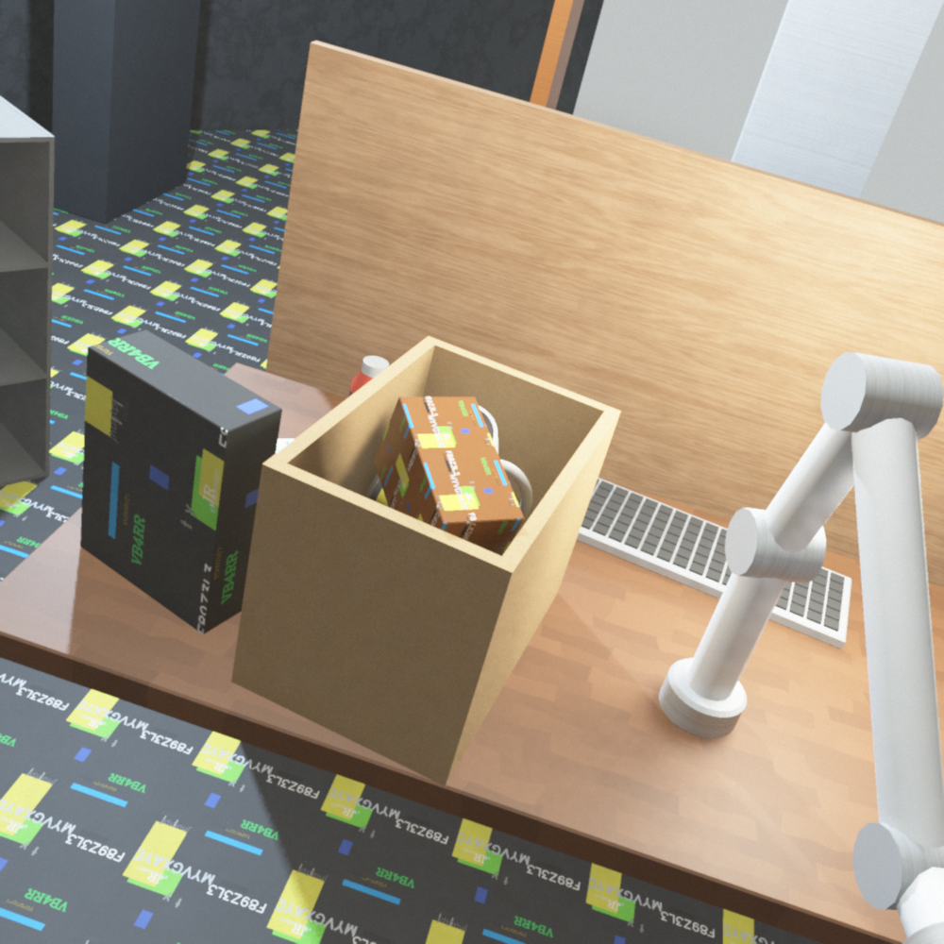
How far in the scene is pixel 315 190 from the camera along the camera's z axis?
135.3cm

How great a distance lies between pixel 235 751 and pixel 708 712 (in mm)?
1045

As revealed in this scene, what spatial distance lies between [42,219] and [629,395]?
48.23 inches

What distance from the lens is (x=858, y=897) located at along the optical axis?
0.828 m

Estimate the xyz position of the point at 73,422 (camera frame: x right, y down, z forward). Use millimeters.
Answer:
(-938, -117, 2437)

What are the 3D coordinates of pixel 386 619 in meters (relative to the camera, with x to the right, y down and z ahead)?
(-0.064, 0.110, 0.775)

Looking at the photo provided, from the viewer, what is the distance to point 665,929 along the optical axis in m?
1.635

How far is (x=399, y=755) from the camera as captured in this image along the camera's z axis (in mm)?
831

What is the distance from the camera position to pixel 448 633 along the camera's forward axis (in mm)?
758

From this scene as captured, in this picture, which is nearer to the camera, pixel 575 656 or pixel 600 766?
pixel 600 766

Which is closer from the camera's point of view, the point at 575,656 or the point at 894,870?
the point at 894,870

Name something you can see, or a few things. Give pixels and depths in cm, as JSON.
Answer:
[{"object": "box", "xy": [447, 471], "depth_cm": 76.7}]

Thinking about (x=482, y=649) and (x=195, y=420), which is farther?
(x=195, y=420)

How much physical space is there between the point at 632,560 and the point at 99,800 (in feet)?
3.172

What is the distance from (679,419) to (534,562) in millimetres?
648

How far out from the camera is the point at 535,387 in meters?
0.970

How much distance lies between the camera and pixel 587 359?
138.1cm

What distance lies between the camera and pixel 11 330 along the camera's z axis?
218.8cm
